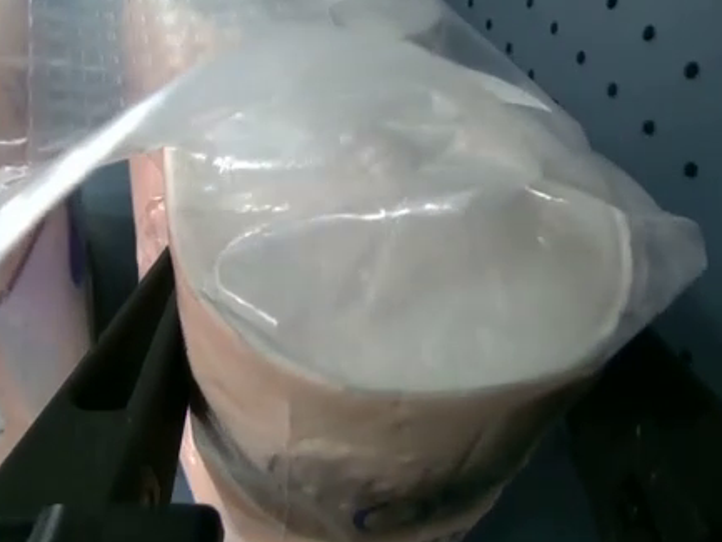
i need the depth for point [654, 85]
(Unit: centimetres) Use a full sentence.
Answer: Point [654, 85] has a depth from the camera of 23.7 centimetres.
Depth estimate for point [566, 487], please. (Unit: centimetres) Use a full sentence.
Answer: In camera coordinates, point [566, 487] has a depth of 24.6 centimetres.
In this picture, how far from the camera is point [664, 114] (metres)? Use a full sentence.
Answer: From where the picture was taken, point [664, 114] is about 0.233 metres away.
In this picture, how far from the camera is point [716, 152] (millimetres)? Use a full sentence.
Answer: The distance between the lens and point [716, 152] is 213 millimetres.
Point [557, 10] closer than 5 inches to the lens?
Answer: Nope
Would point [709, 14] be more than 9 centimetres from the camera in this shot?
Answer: Yep
